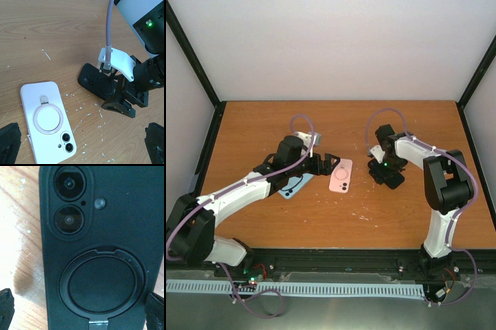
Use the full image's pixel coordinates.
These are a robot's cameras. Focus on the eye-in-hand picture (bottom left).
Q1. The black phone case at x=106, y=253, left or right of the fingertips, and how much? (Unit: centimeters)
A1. Right 1.4 cm

